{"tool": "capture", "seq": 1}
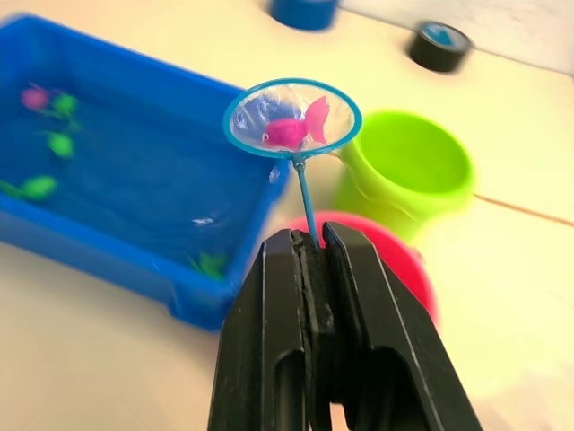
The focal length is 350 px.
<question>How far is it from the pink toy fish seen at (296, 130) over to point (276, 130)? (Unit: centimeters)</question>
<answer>approximately 1.1 centimetres</answer>
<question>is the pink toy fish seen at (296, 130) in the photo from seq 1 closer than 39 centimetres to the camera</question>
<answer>yes</answer>
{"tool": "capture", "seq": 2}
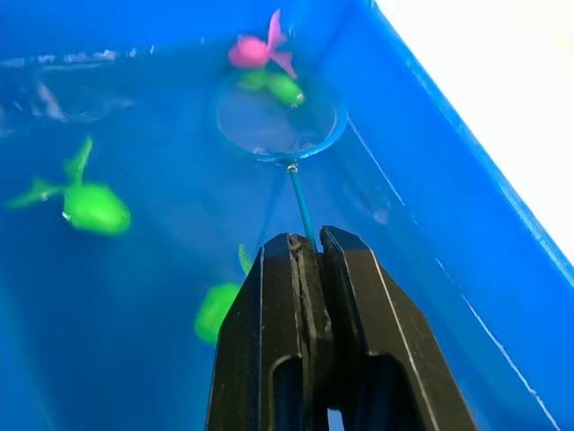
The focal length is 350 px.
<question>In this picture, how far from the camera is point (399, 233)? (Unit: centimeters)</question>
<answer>approximately 18.9 centimetres</answer>
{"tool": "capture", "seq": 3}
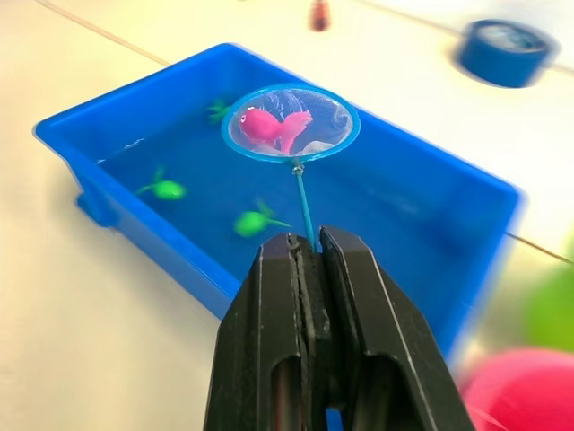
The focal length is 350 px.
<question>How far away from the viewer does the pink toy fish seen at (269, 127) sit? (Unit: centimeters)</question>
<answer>approximately 19.1 centimetres</answer>
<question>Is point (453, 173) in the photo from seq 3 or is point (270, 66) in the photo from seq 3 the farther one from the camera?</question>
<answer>point (270, 66) in the photo from seq 3</answer>
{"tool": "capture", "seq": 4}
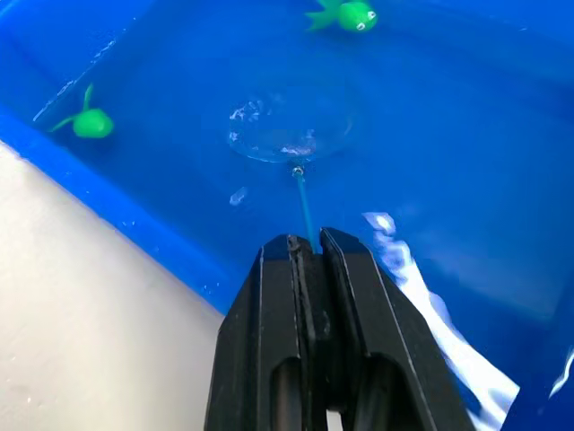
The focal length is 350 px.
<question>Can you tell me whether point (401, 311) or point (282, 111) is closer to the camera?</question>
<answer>point (401, 311)</answer>
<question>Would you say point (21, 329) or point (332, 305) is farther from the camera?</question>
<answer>point (21, 329)</answer>
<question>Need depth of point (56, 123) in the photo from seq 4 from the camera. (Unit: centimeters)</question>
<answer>approximately 18.9 centimetres</answer>
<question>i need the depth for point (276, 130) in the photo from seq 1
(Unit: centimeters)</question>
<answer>approximately 18.9 centimetres</answer>
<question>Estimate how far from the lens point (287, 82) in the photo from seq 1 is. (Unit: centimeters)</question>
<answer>approximately 20.1 centimetres</answer>
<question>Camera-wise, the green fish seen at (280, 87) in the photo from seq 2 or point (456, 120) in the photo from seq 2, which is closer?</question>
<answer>point (456, 120) in the photo from seq 2</answer>
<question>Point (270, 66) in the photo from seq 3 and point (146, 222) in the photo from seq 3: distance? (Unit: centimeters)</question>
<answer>approximately 18.6 centimetres</answer>
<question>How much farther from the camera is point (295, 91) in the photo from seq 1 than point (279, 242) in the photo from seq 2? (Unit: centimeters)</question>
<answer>11.8 centimetres</answer>
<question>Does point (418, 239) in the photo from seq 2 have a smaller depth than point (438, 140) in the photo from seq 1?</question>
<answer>yes</answer>
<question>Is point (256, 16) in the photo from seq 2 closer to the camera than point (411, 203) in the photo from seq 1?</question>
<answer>yes</answer>
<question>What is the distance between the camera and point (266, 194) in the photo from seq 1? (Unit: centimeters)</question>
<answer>approximately 25.8 centimetres</answer>
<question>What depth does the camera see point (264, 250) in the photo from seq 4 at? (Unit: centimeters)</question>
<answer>approximately 7.8 centimetres</answer>
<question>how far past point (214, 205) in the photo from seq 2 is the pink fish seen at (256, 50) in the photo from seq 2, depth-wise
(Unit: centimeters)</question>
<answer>approximately 3.2 centimetres</answer>
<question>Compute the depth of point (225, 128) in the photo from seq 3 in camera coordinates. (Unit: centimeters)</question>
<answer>approximately 19.1 centimetres</answer>
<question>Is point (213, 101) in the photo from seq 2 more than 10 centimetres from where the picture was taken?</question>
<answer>yes</answer>
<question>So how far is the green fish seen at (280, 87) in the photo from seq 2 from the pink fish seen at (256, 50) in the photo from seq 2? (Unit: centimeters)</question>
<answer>approximately 2.4 centimetres</answer>
